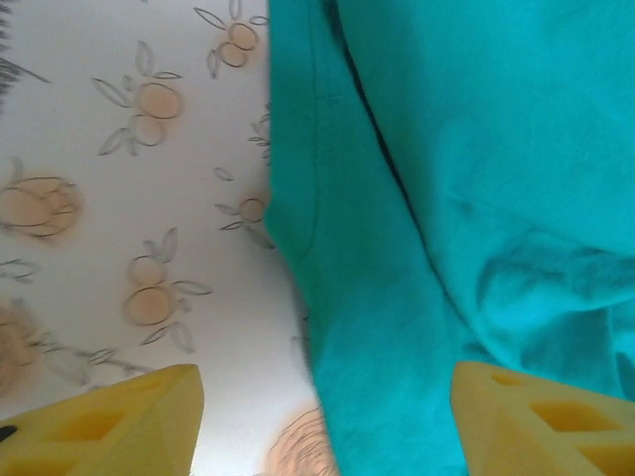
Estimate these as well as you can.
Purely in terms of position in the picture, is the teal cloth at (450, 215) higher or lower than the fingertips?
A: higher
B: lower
A
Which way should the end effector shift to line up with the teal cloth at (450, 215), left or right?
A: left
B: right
B
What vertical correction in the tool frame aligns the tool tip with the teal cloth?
up: 1.8 centimeters
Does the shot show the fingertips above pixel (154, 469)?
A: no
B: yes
B
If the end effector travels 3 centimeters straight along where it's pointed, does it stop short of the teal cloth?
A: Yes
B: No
A
